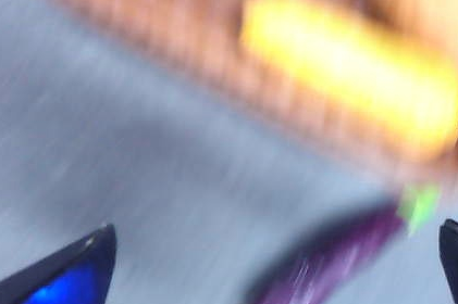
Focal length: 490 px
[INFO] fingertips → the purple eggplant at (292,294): 217 millimeters
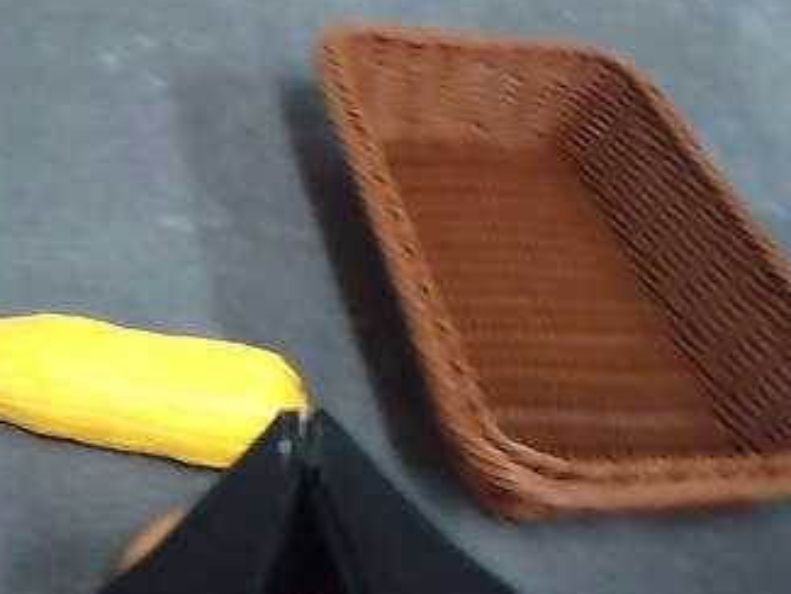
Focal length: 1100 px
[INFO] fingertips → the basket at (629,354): 419 millimeters
